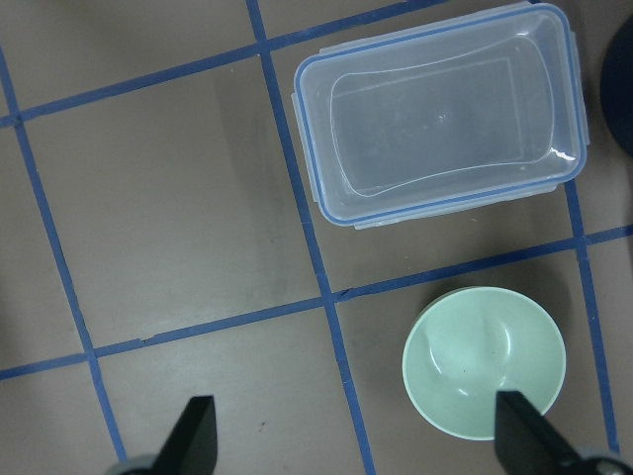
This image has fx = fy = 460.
distance the spot at pixel column 387, row 214 to the spot at pixel column 338, row 262 (m): 0.10
distance between the spot at pixel column 482, row 326 and the spot at pixel column 154, row 348 (m): 0.32
nearer of the spot at pixel column 120, row 143 and the spot at pixel column 387, row 214: spot at pixel column 387, row 214
far object the spot at pixel column 154, row 348 vs the spot at pixel column 410, row 80: spot at pixel column 154, row 348
estimated depth of the spot at pixel column 338, row 262 (m): 0.44
the spot at pixel column 352, row 310 camera range (m): 0.44
